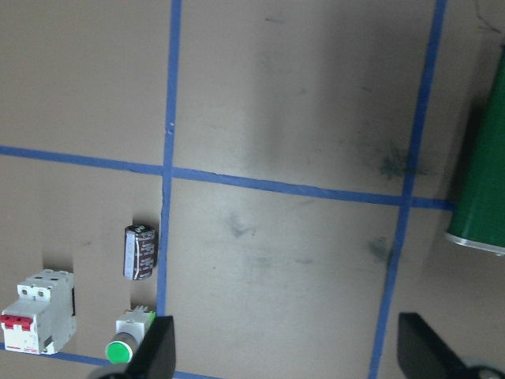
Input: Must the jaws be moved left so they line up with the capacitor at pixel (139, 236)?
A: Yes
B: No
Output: A
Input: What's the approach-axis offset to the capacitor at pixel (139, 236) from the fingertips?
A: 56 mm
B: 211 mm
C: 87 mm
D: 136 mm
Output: B
